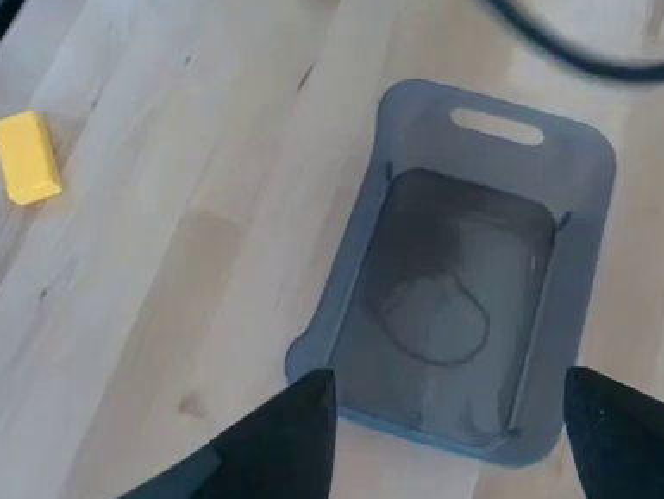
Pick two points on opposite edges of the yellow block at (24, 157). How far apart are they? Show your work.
Actual span ≈ 3.6 cm
Edges: (0, 164), (53, 150)
Span in pixels = √((53 - 0)² + (164 - 150)²) = 55 px
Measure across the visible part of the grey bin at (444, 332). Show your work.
Actual span ≈ 15.5 cm
Edges: (343, 238), (587, 307)
Span in pixels = √((587 - 343)² + (307 - 238)²) = 254 px
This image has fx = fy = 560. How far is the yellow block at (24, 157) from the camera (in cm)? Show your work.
Depth = focal length × actual span / span in pixels = 560 × 3.6 / 55 = 36.7 cm
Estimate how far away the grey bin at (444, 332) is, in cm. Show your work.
Depth = focal length × actual span / span in pixels = 560 × 15.5 / 254 = 34.2 cm
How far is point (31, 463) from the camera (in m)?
0.333
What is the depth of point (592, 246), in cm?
31.1
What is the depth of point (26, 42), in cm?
42.1
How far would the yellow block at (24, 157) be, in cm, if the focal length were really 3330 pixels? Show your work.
Depth = focal length × actual span / span in pixels = 3330 × 3.6 / 55 = 218.0 cm
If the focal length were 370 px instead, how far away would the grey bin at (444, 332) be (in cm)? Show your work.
Depth = focal length × actual span / span in pixels = 370 × 15.5 / 254 = 22.6 cm
